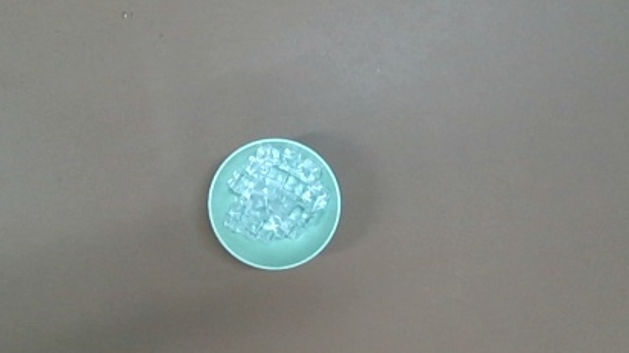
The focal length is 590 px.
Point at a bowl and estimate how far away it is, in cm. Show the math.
Pixel: (275, 207)
Opposite edges: (208, 204), (341, 204)
Apparent size = 341 - 208 = 133 px
Actual size ~ 13.6 cm
Depth = focal length * actual size / apparent size = 590 * 13.6 / 133 = 60.3 cm
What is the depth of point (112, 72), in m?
0.633
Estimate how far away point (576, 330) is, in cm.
67.9
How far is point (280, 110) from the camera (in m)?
0.643
